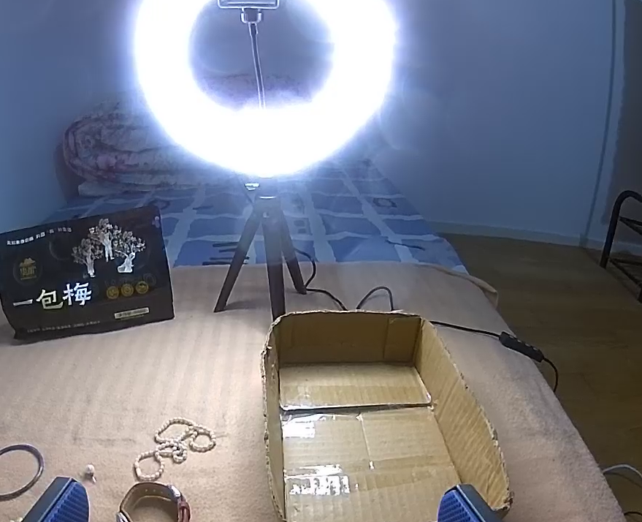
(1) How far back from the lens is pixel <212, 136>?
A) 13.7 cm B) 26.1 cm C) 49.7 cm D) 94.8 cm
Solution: C
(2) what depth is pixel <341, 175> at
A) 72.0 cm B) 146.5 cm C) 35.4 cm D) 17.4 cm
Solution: B
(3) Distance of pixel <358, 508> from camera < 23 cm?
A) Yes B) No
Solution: B
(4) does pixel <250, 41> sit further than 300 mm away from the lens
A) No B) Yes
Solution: B
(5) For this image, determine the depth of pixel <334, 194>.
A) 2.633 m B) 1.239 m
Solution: B
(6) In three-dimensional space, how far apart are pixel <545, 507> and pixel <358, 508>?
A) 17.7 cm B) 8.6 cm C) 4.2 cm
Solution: A
